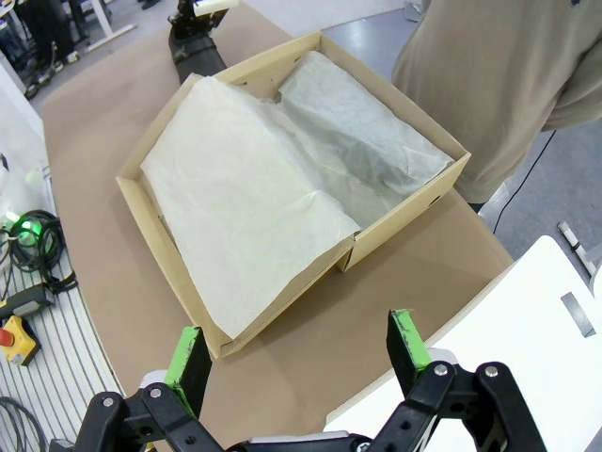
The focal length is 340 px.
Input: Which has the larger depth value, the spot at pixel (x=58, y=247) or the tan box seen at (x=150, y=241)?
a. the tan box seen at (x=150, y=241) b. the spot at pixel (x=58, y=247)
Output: b
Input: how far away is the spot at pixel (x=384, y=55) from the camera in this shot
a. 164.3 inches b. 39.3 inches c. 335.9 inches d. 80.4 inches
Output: d
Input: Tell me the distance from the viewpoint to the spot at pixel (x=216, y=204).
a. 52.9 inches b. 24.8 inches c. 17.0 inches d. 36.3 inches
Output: c
